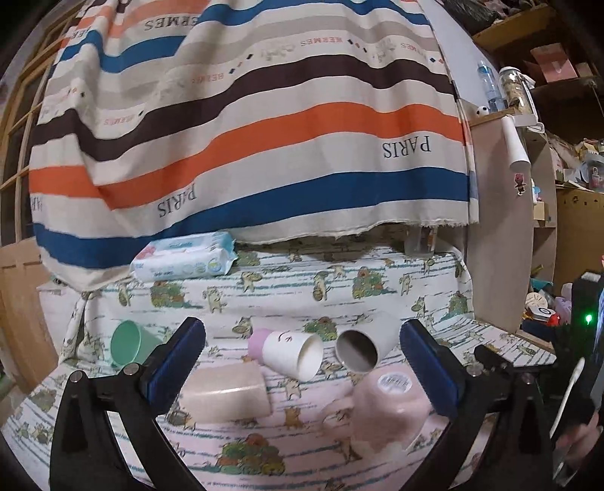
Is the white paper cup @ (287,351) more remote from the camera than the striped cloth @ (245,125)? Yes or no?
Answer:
No.
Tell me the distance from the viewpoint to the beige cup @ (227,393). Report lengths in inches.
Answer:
8.9 inches.
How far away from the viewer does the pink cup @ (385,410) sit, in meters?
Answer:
0.159 meters.
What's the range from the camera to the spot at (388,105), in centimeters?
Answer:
41.6 centimeters.
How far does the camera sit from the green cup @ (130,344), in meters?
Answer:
0.330 meters.
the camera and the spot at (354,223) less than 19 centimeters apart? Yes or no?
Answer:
No.
